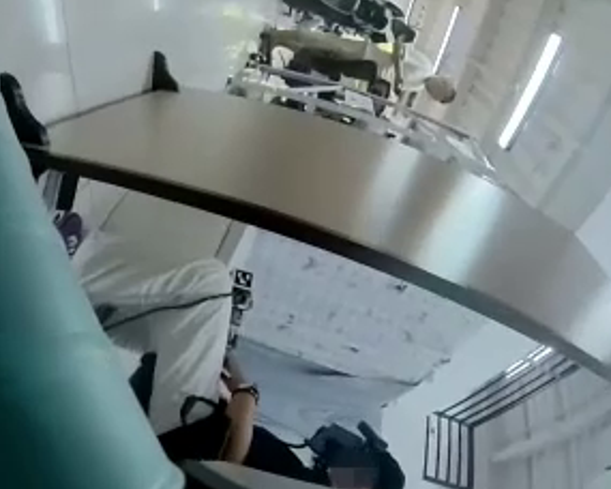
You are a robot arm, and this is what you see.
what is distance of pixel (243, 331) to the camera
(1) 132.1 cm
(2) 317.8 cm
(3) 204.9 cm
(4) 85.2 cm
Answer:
(3) 204.9 cm
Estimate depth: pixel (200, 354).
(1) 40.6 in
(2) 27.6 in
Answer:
(2) 27.6 in
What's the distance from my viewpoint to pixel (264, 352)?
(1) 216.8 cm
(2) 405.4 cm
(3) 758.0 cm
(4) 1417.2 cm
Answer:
(1) 216.8 cm
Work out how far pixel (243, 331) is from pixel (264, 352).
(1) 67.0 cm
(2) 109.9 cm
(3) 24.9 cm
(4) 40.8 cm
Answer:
(3) 24.9 cm
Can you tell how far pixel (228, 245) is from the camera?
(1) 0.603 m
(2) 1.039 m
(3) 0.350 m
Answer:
(2) 1.039 m
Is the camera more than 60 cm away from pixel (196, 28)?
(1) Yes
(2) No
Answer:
(1) Yes
